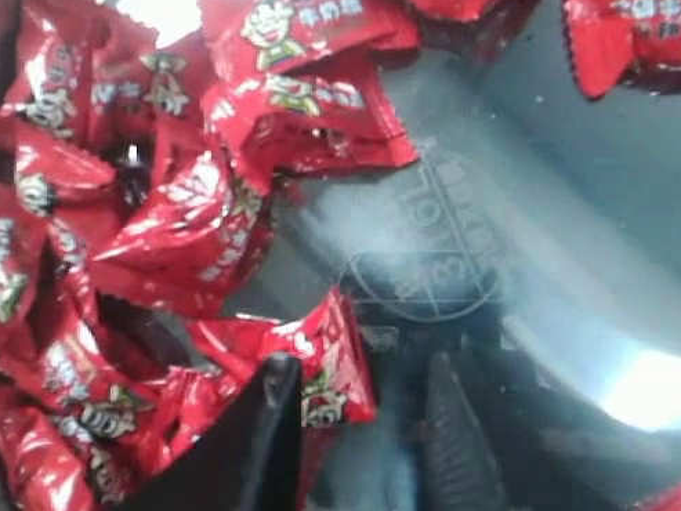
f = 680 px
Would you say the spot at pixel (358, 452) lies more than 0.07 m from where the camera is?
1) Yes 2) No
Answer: 1
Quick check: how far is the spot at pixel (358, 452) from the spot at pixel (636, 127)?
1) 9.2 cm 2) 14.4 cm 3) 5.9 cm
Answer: 1
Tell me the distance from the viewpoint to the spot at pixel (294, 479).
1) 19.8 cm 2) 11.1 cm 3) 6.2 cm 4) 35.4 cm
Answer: 2
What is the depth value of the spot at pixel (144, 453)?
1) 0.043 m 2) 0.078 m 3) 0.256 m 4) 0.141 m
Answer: 4
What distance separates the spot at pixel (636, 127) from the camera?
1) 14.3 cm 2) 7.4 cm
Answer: 1
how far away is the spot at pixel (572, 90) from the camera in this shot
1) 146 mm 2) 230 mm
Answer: 1
